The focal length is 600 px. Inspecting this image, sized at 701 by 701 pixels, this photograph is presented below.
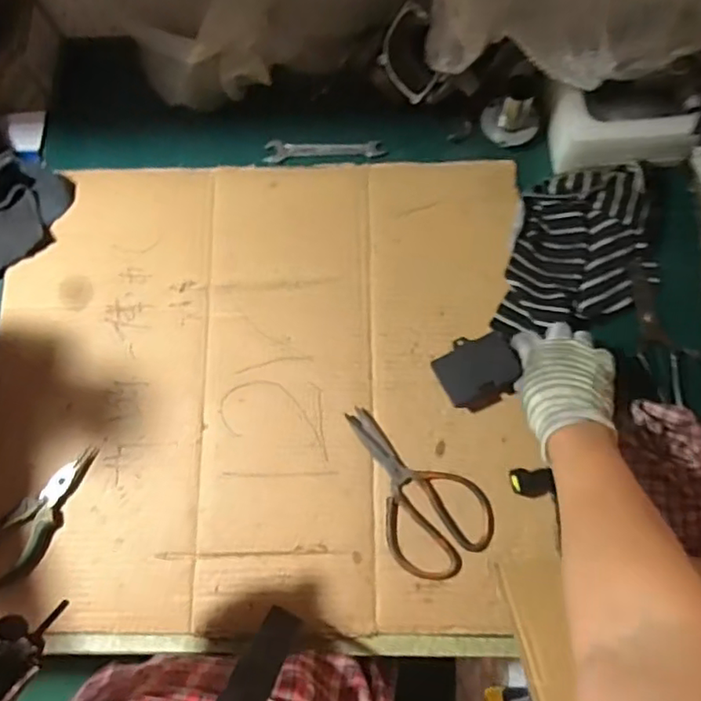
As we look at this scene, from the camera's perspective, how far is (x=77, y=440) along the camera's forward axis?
660mm

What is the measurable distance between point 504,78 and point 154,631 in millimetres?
718

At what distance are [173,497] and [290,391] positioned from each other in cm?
16.7

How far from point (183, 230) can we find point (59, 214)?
0.506 ft

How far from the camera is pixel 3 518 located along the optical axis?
63.0 centimetres

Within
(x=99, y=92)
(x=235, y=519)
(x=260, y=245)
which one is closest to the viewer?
(x=235, y=519)

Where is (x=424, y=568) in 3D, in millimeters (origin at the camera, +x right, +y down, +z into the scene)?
(74, 219, 598)

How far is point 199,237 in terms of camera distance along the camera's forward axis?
70.6 centimetres

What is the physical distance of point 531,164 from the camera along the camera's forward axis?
0.73 m

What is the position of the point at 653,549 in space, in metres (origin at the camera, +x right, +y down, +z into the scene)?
(0.171, 0.112, 0.336)

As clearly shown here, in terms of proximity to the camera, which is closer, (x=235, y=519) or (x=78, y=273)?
(x=235, y=519)

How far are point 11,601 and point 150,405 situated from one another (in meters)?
0.23

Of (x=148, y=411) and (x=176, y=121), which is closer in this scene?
(x=148, y=411)

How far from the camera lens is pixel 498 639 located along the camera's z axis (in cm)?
59.1

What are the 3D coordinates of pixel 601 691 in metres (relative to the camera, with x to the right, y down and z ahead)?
(0.124, 0.169, 0.295)

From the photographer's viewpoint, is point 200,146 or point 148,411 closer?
point 148,411

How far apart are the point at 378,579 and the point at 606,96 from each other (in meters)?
0.59

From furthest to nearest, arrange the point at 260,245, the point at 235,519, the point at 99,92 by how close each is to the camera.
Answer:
the point at 99,92, the point at 260,245, the point at 235,519

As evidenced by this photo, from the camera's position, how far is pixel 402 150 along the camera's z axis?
744 mm

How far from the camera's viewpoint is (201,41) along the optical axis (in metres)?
0.60

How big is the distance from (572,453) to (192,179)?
1.725ft

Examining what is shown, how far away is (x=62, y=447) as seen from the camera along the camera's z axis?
65.7 centimetres

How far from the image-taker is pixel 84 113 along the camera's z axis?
77.8 centimetres
